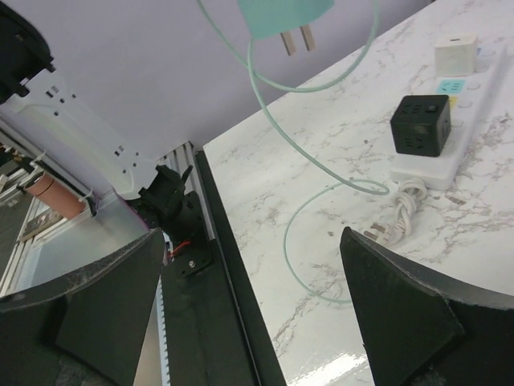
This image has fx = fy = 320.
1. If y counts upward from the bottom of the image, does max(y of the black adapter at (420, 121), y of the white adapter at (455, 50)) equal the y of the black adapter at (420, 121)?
no
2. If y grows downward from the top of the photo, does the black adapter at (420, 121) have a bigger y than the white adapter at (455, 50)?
yes
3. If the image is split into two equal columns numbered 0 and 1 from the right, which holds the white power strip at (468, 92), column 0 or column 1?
column 0
